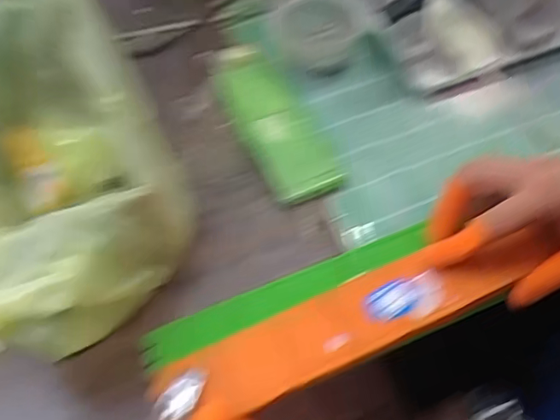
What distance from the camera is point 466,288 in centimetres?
36.6

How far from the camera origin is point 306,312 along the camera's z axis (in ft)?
1.19

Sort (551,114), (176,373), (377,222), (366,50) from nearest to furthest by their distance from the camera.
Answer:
(176,373)
(377,222)
(551,114)
(366,50)

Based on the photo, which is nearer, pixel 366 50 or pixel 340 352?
pixel 340 352

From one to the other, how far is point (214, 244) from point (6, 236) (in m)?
0.16

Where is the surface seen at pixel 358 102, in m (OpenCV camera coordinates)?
(0.077, -0.106, 0.508)

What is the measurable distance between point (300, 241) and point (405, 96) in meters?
0.20

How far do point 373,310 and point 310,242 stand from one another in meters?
0.09

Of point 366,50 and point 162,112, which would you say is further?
point 366,50

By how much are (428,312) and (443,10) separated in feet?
1.02

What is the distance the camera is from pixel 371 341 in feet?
1.15

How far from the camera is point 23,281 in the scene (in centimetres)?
29.9

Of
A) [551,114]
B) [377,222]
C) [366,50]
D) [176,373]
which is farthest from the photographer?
[366,50]

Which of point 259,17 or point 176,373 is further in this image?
point 259,17

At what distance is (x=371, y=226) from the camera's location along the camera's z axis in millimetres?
435

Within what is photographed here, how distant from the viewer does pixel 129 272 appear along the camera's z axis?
1.200ft

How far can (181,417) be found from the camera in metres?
0.33

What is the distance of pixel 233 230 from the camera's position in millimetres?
436

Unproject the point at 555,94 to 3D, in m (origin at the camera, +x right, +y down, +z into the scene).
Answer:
(0.269, -0.113, 0.504)

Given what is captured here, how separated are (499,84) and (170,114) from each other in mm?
329

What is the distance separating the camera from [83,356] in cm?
37.9

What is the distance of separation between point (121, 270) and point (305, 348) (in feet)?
0.45

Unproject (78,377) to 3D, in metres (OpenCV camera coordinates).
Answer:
(-0.144, 0.120, 0.370)
